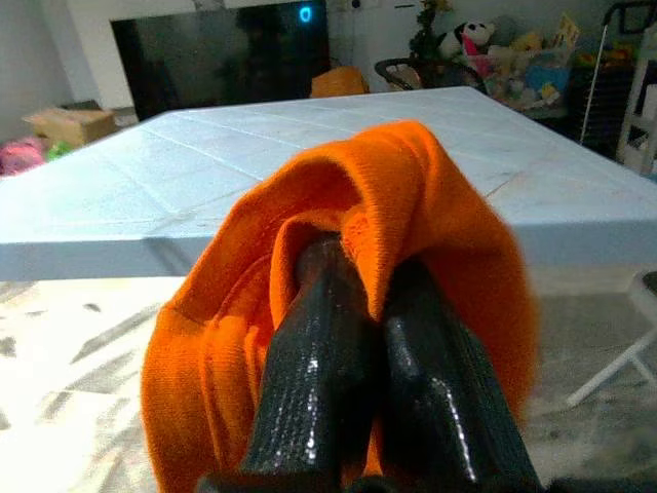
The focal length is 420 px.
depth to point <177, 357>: 10.4 cm
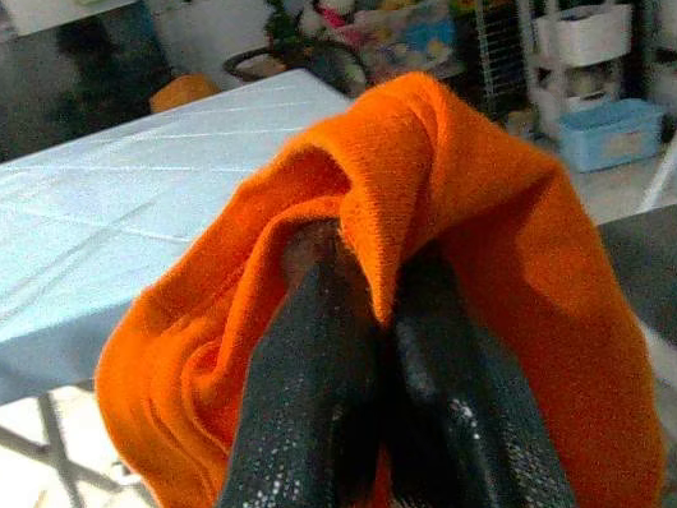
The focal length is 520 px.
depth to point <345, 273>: 7.2 cm
